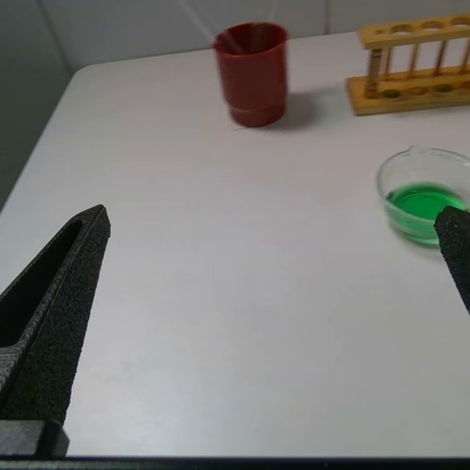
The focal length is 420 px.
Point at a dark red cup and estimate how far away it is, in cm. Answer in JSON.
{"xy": [249, 100], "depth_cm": 46.5}
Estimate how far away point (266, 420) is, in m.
0.277
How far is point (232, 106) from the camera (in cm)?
48.4
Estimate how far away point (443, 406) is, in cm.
26.7
